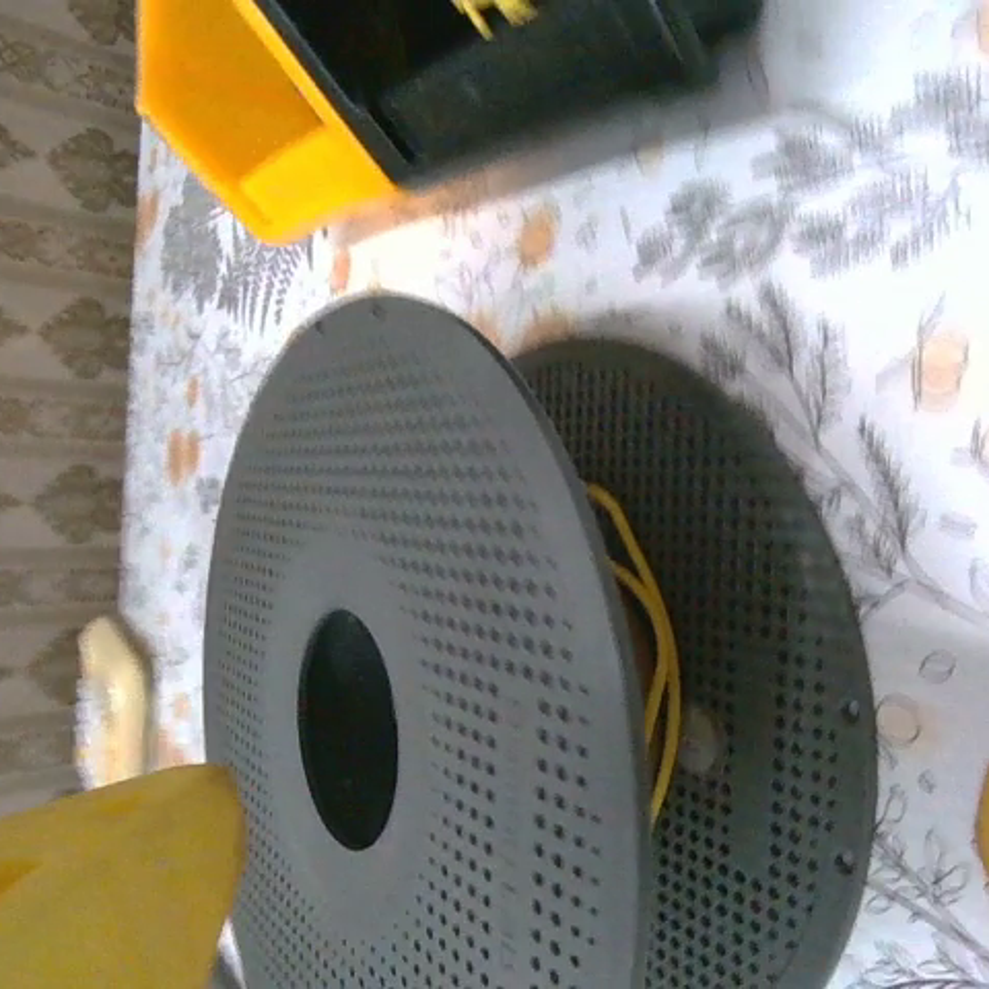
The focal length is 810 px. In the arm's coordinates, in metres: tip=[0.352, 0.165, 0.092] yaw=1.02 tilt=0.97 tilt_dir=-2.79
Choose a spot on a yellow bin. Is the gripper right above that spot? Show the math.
Yellow bin: at (227, 93)
Spot straight below the gripper: (945, 711)
Error right in the picture ≈ -0.241 m
Error up in the picture ≈ 0.213 m
Picture right, in the arm's axes = (cos(yaw), sin(yaw)) = (cos(1.02), sin(1.02)) = (0.523, 0.852)
Picture up, in the arm's axes = (-sin(yaw), cos(yaw)) = (-0.852, 0.523)
Move = error right * picture right + error up * picture up = -0.241 * (0.523, 0.852) + 0.213 * (-0.852, 0.523) = (-0.308, -0.094) m
Target = tip + move = (0.352, 0.165) + (-0.308, -0.094) = (0.044, 0.071) m
Distance to move = sqrt((-0.308)^2 + (-0.094)^2) = 0.322 m
Lined up (within 0.02 m)? 0.322 >= 0.02, so no
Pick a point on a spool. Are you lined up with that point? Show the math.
Spool: at (423, 680)
Spot straight below the gripper: (945, 711)
Error right in the picture ≈ -0.068 m
Error up in the picture ≈ 0.006 m
Picture right, in the arm's axes = (cos(yaw), sin(yaw)) = (cos(1.02), sin(1.02)) = (0.523, 0.852)
Picture up, in the arm's axes = (-sin(yaw), cos(yaw)) = (-0.852, 0.523)
Move = error right * picture right + error up * picture up = -0.068 * (0.523, 0.852) + 0.006 * (-0.852, 0.523) = (-0.041, -0.055) m
Target = tip + move = (0.352, 0.165) + (-0.041, -0.055) = (0.311, 0.110) m
Distance to move = sqrt((-0.041)^2 + (-0.055)^2) = 0.069 m
Lined up (within 0.02 m)? 0.069 >= 0.02, so no
